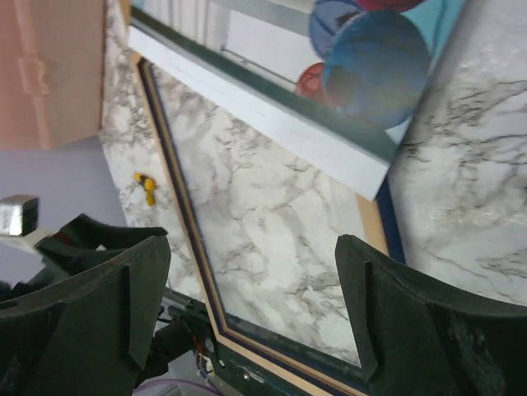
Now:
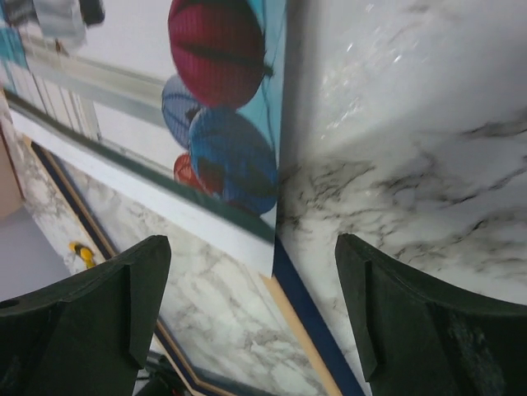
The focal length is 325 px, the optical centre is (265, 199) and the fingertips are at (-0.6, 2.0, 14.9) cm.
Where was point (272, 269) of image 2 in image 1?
[377, 191]
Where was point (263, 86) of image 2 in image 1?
out of view
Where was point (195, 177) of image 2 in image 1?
[321, 89]
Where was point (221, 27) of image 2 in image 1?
out of view
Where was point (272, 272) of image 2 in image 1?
[376, 195]
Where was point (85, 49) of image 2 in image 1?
out of view
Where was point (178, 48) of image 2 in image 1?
out of view
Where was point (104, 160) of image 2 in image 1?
[219, 73]
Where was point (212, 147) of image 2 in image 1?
[356, 55]
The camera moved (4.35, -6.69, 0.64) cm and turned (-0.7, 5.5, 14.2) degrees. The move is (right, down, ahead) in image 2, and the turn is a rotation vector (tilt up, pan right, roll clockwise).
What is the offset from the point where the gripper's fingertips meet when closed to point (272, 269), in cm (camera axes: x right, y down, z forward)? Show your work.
In image 1: (377, 191)
Lens distortion: small
With the camera's turn undone = (377, 191) rotated by (0.7, -5.5, -14.2) degrees = (338, 165)
Shift in y = 165 - 269 = -104 px
Pixels from centre = 165 - 199 = -34 px
Depth = (focal length * move down - pixels from centre * move ahead) / shift = (325 * (-6.69) - (-34) * 0.64) / (-104) = (-2174.25 - (-21.76)) / (-104) = -2152.49 / (-104) = 20.7 cm
Right of the camera = (x - centre x) * depth / focal length = (272 - 265) * 20.7 / 325 = 0.4 cm
Down from the camera = (y - centre y) * depth / focal length = (269 - 199) * 20.7 / 325 = 4.5 cm
From the fingertips = (right, down, depth) - fingertips = (0.4, 4.5, 20.7) - (-0.6, 2.0, 14.9) = (1.0, 2.5, 5.8) cm
Would closing now pinch that exact spot? no
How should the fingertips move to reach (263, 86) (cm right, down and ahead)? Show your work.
In image 1: out of view, so can't triangulate
Depth: about 14.9 cm
Right of the camera = (x - centre x) * depth / focal length = (263 - 265) * 14.9 / 325 = -0.1 cm
Down from the camera = (y - centre y) * depth / focal length = (86 - 199) * 14.9 / 325 = -5.2 cm
From the fingertips = (right, down, depth) - fingertips = (-0.1, -5.2, 14.9) - (-0.6, 2.0, 14.9) = (0.5, -7.2, 0.0) cm
Would closing now pinch that exact spot? no
